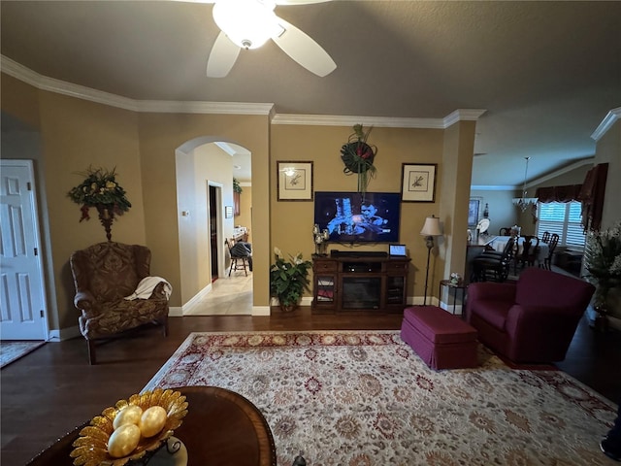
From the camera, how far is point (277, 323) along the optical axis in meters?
3.25

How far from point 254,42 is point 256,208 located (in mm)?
2189

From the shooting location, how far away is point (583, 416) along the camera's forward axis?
5.96ft

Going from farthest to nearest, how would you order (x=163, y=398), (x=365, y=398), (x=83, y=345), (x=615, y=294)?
(x=615, y=294) → (x=83, y=345) → (x=365, y=398) → (x=163, y=398)

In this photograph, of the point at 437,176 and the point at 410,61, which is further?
the point at 437,176

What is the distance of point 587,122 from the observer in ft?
12.0

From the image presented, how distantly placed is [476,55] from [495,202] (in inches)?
337

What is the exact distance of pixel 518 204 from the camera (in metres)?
8.55

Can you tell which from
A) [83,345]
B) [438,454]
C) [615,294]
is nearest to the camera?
[438,454]

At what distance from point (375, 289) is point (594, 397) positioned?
2.19 meters

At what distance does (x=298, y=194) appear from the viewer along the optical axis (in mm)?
3707

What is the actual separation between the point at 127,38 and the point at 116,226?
84.4 inches

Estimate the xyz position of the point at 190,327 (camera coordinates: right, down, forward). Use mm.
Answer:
(-1558, 1230, 3139)

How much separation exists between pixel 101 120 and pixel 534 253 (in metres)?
8.63

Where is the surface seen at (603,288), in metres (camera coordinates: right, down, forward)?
(3.87, 0.74, 3.19)

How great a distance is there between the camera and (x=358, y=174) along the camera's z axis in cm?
370

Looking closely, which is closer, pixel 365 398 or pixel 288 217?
pixel 365 398

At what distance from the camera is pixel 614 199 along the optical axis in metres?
3.31

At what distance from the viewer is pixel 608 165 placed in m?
3.42

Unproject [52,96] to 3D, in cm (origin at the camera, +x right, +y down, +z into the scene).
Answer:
(-282, -149, 264)

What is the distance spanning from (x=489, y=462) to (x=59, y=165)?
15.3ft

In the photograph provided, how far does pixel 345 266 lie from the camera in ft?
11.8
